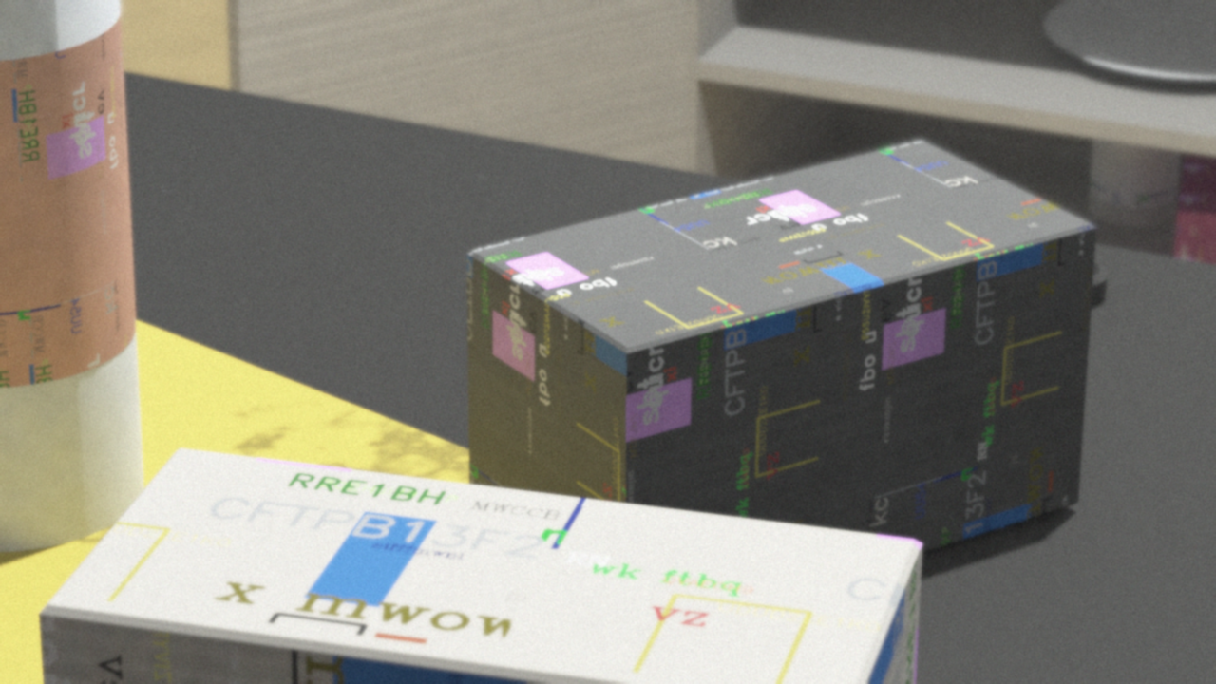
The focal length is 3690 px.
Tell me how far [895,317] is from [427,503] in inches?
15.64

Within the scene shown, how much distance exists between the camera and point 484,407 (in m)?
0.807

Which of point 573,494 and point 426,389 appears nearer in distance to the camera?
point 573,494

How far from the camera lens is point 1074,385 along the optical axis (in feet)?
2.714

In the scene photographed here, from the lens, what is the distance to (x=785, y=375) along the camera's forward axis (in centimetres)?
77.7

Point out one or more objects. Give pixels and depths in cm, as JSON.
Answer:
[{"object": "box", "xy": [795, 351], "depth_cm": 77.6}]

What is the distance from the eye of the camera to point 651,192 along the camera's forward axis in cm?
101.8

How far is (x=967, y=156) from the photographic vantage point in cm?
278.0

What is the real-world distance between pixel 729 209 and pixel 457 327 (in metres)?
0.134

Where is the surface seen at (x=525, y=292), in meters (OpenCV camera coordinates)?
(-0.017, -0.011, 0.780)

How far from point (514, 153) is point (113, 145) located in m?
0.258

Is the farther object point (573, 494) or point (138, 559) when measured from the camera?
point (573, 494)

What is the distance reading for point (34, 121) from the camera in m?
0.779

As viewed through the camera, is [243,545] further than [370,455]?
No

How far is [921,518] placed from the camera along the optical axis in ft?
2.673

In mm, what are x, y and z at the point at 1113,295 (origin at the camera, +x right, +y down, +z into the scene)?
(131, -12, 955)

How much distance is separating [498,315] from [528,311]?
0.013 metres

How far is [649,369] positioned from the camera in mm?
756
